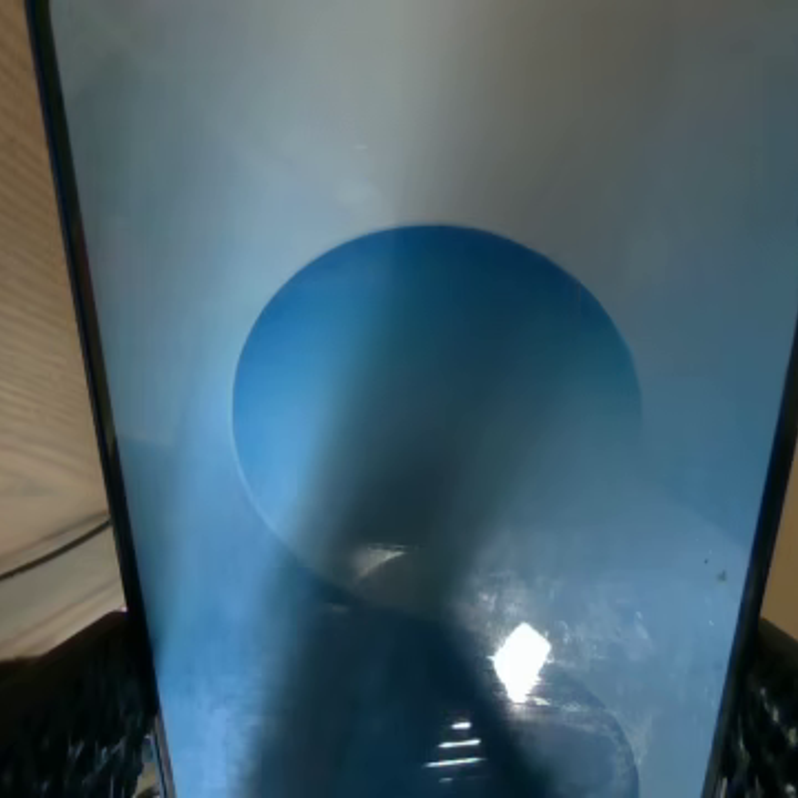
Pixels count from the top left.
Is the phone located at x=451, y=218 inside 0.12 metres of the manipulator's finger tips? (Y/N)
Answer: Y
